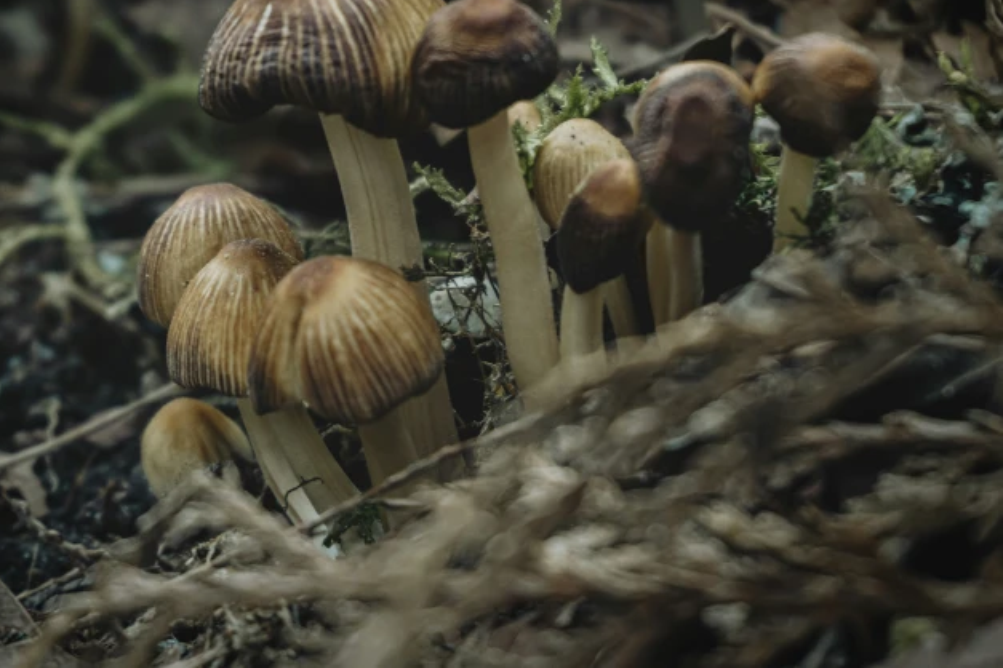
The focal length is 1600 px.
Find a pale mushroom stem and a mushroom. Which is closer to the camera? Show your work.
Pale mushroom stem: at (394, 250), depth ≈ 20.9 cm
Mushroom: at (352, 91), depth ≈ 18.5 cm
Comparison: 18.5 < 20.9
Closer: mushroom
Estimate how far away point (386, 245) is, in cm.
20.9
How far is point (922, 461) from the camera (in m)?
0.178
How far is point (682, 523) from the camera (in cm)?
17.5
